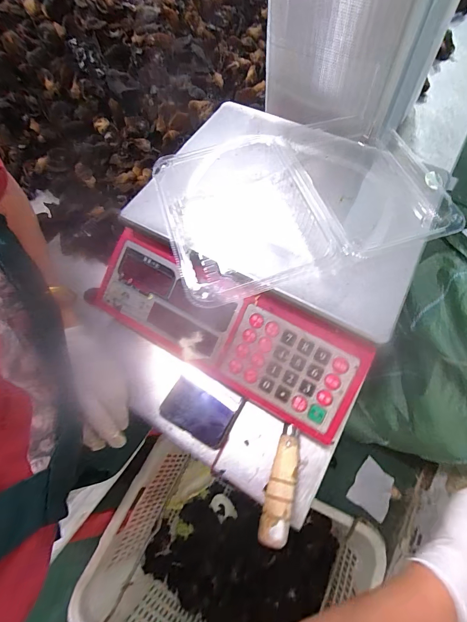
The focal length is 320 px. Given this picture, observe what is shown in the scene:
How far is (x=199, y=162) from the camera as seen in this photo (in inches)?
13.23

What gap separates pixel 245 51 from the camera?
477 mm

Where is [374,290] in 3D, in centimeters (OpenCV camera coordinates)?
(12.9, -2.0, 27.2)

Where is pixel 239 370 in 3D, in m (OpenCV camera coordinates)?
(0.008, 0.057, 0.327)

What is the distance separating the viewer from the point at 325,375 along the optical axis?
295 mm

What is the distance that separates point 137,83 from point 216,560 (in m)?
1.19

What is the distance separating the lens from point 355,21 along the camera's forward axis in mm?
281

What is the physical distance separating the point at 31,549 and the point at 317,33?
19.58 inches

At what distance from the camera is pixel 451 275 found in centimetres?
62.5

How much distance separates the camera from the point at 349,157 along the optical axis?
33.2 cm

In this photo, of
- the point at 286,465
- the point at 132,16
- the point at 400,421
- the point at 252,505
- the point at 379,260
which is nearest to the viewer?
the point at 379,260

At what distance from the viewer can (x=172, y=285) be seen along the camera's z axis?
349mm

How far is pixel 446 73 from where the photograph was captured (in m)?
0.53

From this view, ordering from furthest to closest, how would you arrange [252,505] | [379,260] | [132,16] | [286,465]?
[252,505], [132,16], [286,465], [379,260]

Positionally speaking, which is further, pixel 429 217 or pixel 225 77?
pixel 225 77

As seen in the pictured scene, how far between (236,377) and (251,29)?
0.56m

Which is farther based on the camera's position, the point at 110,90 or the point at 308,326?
the point at 110,90

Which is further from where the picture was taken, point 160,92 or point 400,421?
point 400,421

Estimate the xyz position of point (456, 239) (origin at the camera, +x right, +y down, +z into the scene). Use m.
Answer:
(0.501, -0.161, 0.643)

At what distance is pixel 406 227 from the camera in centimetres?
29.0

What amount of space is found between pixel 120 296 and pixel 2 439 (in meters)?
0.18

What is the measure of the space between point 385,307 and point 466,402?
0.49 m

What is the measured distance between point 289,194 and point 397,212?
0.11m
